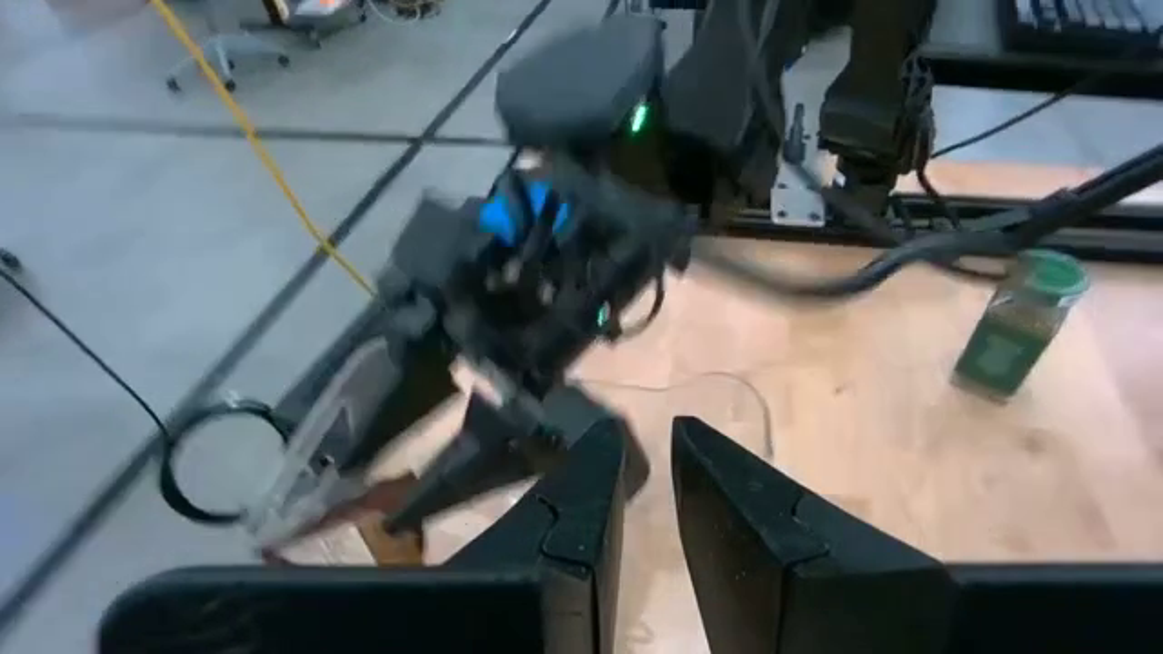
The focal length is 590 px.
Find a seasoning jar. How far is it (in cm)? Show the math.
Location: (1043, 287)
Opposite edges: (973, 390), (1064, 254)
Apparent size = sqrt((1064 - 973)^2 + (390 - 254)^2) = 164 px
Physical size: about 11.1 cm
Distance from the camera = focal length * physical size / apparent size = 590 * 11.1 / 164 = 39.9 cm
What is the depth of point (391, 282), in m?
0.304
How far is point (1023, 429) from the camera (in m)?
0.416
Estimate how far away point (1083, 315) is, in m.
0.489
